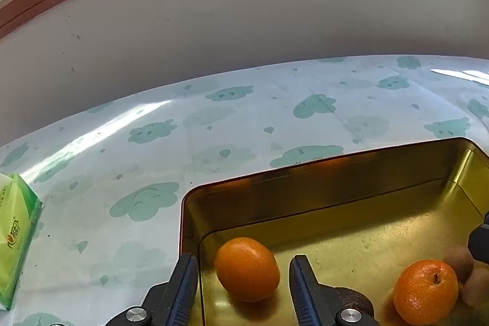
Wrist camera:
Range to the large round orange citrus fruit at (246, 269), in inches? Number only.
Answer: 5.9
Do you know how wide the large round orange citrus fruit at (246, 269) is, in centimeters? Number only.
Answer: 3.4
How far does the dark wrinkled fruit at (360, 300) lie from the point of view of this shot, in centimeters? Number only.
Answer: 13.5
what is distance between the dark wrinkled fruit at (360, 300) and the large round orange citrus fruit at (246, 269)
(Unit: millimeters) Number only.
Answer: 66
